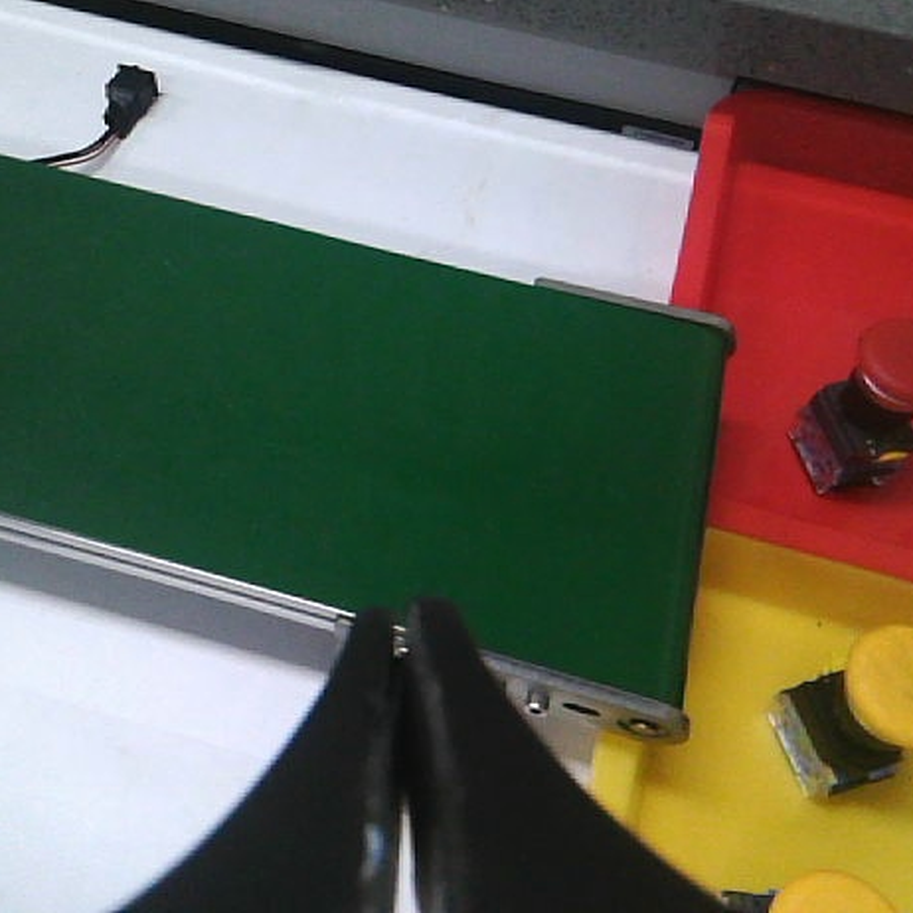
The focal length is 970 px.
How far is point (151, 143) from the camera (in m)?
0.51
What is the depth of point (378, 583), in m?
0.32
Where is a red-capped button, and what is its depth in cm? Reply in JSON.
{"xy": [912, 368], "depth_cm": 35.7}
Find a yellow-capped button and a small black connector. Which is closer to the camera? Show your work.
Yellow-capped button: at (908, 684), depth ≈ 29.7 cm
Small black connector: at (135, 87), depth ≈ 51.8 cm
Depths: 29.7 < 51.8
Closer to the camera: yellow-capped button
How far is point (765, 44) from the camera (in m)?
0.45
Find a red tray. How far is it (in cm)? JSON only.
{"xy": [836, 220], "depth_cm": 49.6}
